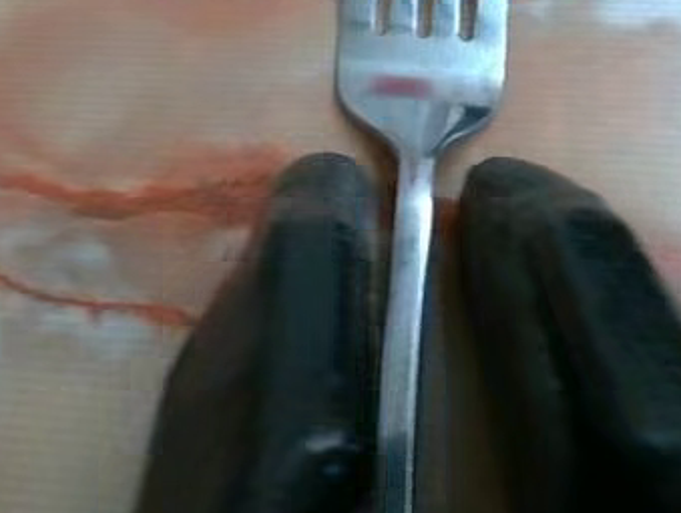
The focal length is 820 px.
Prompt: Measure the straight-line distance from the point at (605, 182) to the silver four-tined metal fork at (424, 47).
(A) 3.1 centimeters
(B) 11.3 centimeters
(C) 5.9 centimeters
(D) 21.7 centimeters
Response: A

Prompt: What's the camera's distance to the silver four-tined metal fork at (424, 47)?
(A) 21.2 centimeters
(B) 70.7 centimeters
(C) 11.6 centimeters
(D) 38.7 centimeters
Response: C

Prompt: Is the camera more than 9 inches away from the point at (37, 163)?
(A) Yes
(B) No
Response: B

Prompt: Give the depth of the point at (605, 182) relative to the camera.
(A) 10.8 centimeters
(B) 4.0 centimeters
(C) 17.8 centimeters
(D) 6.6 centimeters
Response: A

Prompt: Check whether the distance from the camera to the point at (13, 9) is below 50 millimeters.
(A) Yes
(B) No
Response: B

